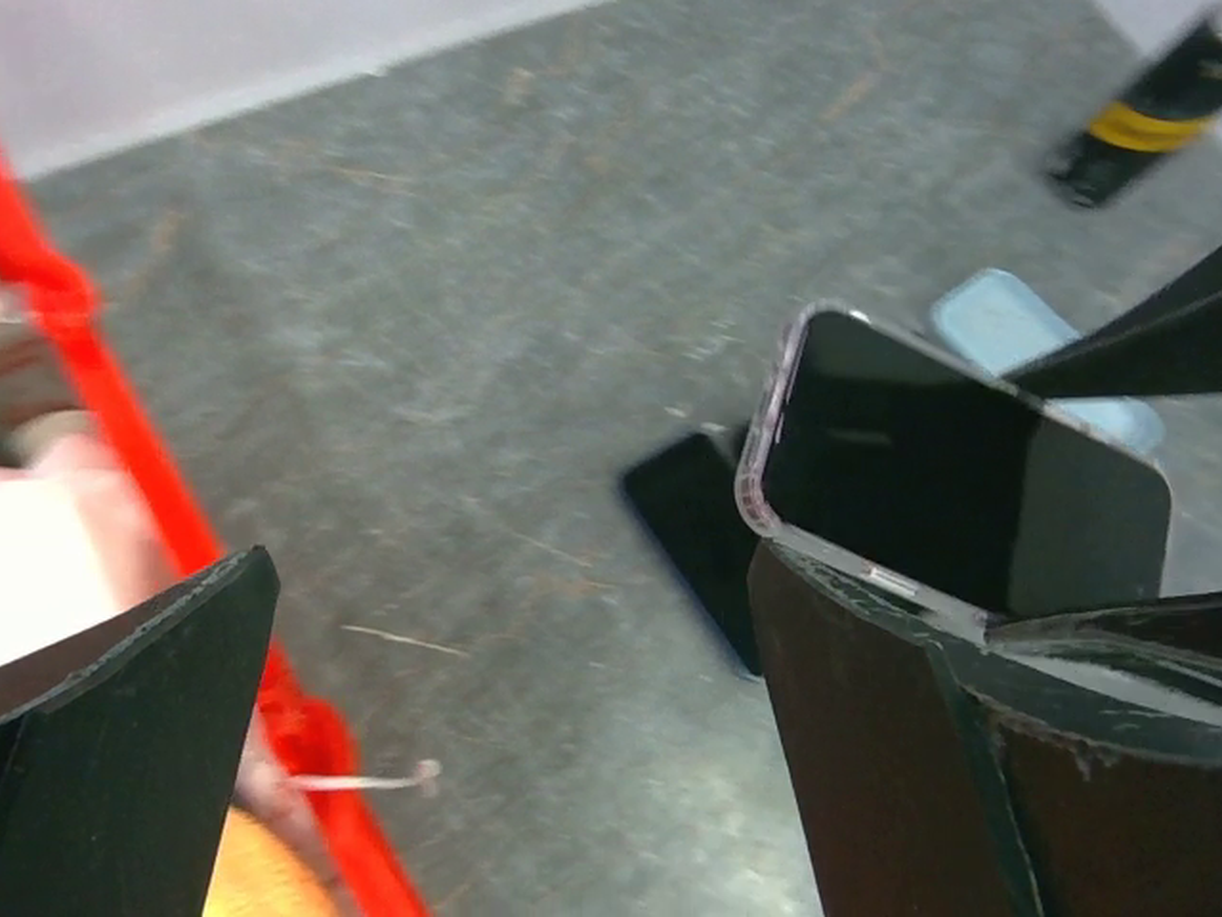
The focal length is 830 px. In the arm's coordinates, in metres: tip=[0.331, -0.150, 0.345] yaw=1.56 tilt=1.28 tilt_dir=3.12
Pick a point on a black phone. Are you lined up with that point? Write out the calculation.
Black phone: at (680, 482)
Spot straight below the gripper: (498, 727)
Gap right in the image: about 0.110 m
Gap up in the image: about 0.144 m
Image right, in the arm's axes = (cos(yaw), sin(yaw)) = (cos(1.56), sin(1.56)) = (0.011, 1.000)
Image up, in the arm's axes = (-sin(yaw), cos(yaw)) = (-1.000, 0.011)
Move = gap right * image right + gap up * image up = 0.110 * (0.011, 1.000) + 0.144 * (-1.000, 0.011) = (-0.143, 0.112) m
Target = tip + move = (0.331, -0.150) + (-0.143, 0.112) = (0.188, -0.038) m
Distance to move = sqrt((-0.143)^2 + 0.112^2) = 0.182 m
Lined up (within 0.02 m)? 0.182 >= 0.02, so no
